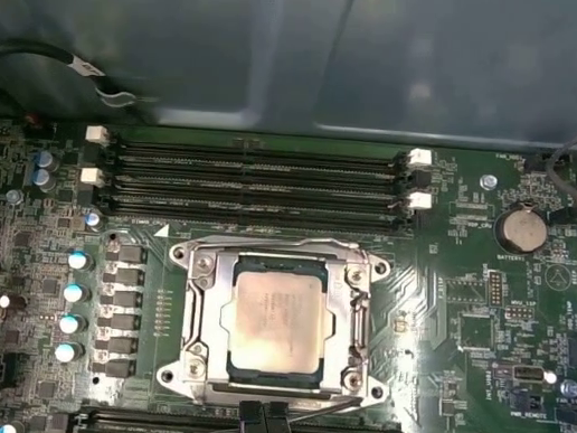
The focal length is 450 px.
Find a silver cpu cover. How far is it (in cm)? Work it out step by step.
Location: (275, 327)
Endpoints: (184, 320), (368, 325)
Size in pixels = √((368 − 184)² + (325 − 320)²) = 184 px
Actual size ≈ 8.2 cm
Distance from the camera = focal length × actual size ÷ size in pixels = 450 × 8.2 ÷ 184 = 20.1 cm
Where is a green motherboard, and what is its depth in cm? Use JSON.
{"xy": [474, 321], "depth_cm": 20.3}
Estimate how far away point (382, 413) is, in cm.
19.6
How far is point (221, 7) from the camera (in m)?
0.142
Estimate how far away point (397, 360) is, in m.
0.200
